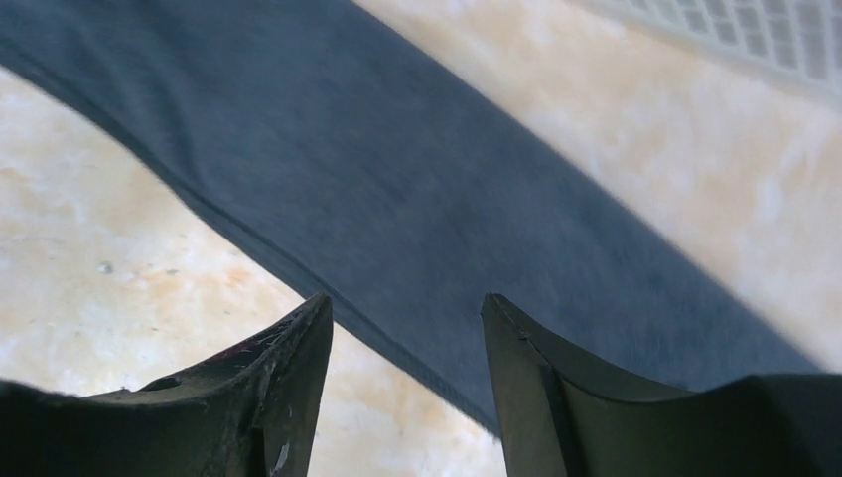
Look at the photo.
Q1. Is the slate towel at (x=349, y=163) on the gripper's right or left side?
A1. left

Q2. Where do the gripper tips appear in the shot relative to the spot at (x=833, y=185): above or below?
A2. below

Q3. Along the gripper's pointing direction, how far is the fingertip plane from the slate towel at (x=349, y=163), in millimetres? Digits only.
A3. 111

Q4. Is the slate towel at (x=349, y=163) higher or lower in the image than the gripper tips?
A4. higher

